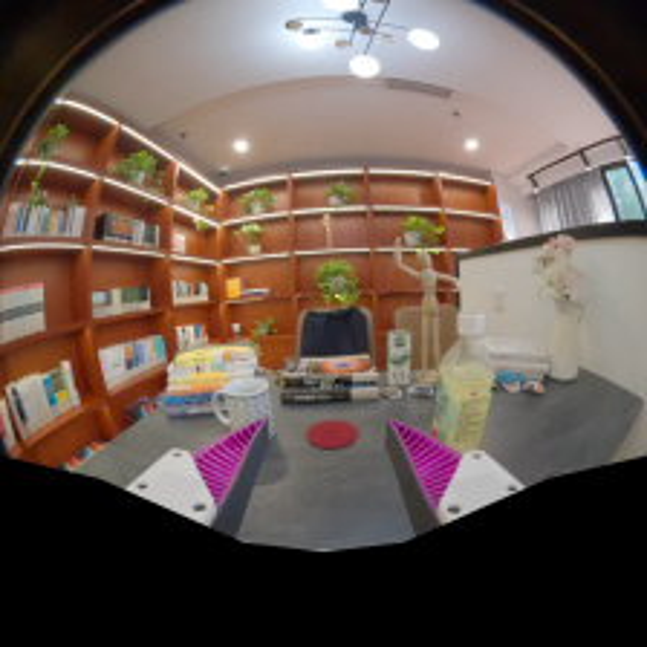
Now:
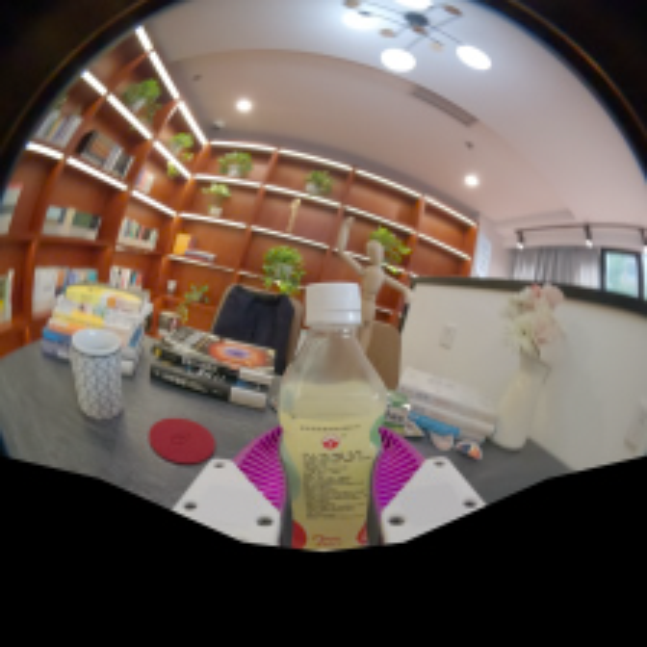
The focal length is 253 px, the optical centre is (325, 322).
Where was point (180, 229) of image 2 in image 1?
[227, 275]
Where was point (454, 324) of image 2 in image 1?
[502, 288]
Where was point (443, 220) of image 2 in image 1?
[462, 189]
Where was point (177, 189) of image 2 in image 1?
[210, 240]
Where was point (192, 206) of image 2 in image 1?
[230, 251]
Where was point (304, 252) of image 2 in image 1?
[350, 261]
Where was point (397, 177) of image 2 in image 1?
[407, 165]
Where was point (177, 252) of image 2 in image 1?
[232, 297]
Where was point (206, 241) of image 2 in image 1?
[255, 278]
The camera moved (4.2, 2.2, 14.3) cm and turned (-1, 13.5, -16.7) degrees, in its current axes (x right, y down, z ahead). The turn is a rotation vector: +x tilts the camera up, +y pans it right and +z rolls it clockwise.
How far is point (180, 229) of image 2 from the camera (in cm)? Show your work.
In image 1: (227, 275)
Lens distortion: too large to triangulate
Depth by eye ~ 219.9 cm
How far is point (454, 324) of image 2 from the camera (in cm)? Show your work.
In image 1: (502, 288)
Lens distortion: too large to triangulate
Depth by eye ~ 96.8 cm
